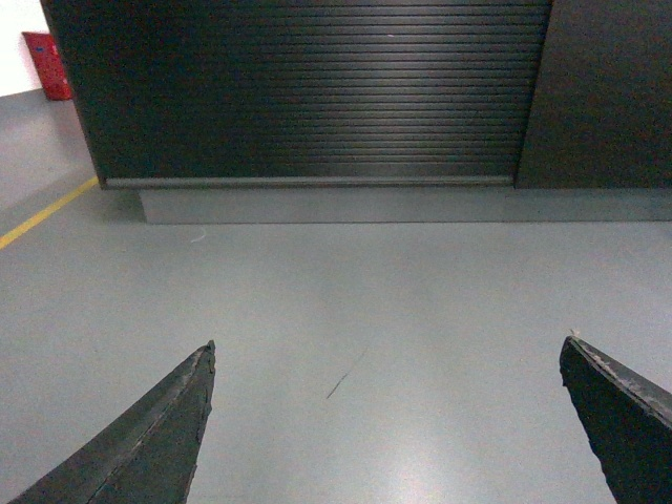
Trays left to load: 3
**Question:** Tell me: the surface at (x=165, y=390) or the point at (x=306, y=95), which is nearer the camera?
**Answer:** The surface at (x=165, y=390)

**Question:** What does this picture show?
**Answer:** A mostly bare, smooth grey surface with a dark ridged panel behind it and two black gripper fingers at the lower edges.

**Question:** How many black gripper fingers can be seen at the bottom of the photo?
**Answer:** There are two gripper fingers.

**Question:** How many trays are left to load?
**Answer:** 3 trays

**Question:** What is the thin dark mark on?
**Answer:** The smooth grey surface

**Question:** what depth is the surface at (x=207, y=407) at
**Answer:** ~3.8 inches

